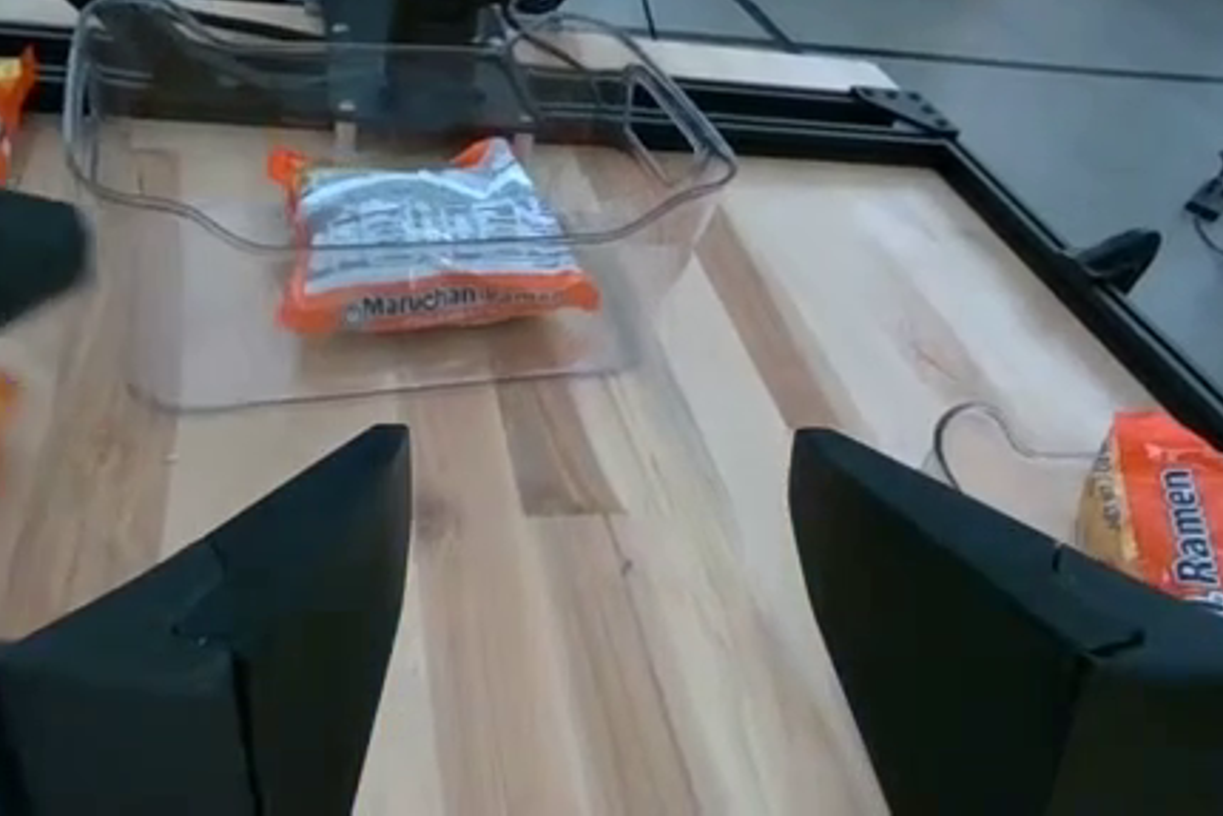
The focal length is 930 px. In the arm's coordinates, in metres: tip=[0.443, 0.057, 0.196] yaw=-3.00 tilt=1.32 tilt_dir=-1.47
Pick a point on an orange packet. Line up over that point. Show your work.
Orange packet: at (1167, 518)
Where the gripper would land: below the image
Error right in the image ≈ 0.165 m
Error up in the image ≈ 0.082 m
Image right, in the arm's axes = (cos(yaw), sin(yaw)) = (cos(-3.00), sin(-3.00)) = (-0.990, -0.141)
Image up, in the arm's axes = (-sin(yaw), cos(yaw)) = (0.141, -0.990)
Move = error right × image right + error up × image up = 0.165 × (-0.990, -0.141) + 0.082 × (0.141, -0.990) = (-0.152, -0.104) m
New position = tip + move = (0.443, 0.057) + (-0.152, -0.104) = (0.291, -0.047) m
Length of the move = √((-0.152)² + (-0.104)²) = 0.184 m
Lined up before the move (within 0.02 m)? 0.184 ≥ 0.02, so no
